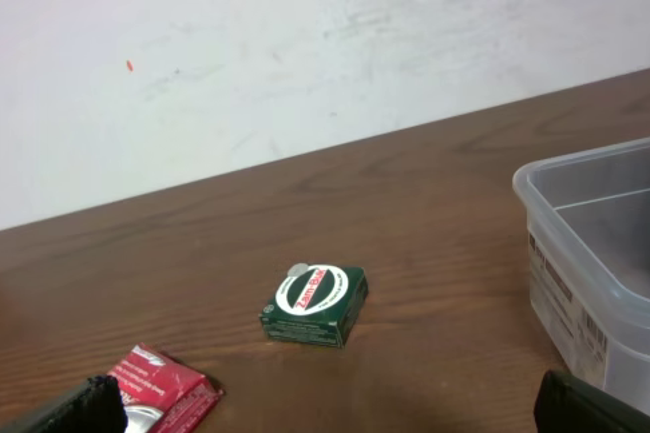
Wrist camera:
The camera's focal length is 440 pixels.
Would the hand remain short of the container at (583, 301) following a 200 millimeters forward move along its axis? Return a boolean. False
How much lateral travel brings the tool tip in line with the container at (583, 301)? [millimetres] 121 millimeters right.
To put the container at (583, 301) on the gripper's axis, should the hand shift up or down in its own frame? Down.
